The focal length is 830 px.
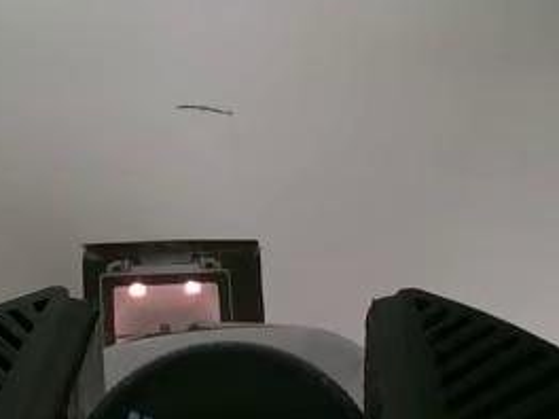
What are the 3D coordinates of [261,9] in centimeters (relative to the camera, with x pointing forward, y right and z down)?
(37.2, -0.8, -8.9)

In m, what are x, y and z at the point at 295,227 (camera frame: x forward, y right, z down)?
(0.352, 0.007, 0.008)

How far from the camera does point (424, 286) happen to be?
357 millimetres

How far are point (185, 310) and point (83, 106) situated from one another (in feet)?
0.310

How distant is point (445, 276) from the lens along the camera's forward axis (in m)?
0.360

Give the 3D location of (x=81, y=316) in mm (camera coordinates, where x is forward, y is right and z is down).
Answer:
(116, -28, 15)

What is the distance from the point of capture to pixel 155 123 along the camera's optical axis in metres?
0.350

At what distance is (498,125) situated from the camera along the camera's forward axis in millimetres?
382

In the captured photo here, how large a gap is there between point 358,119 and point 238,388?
279 millimetres

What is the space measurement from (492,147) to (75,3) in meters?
0.195

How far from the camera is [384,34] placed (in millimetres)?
381

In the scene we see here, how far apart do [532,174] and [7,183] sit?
0.231 m

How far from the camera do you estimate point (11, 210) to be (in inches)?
13.00

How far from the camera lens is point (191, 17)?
14.34 inches

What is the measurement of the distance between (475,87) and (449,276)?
0.296ft

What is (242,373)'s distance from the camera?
4.00 inches

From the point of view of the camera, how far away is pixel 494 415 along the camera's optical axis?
0.091 metres
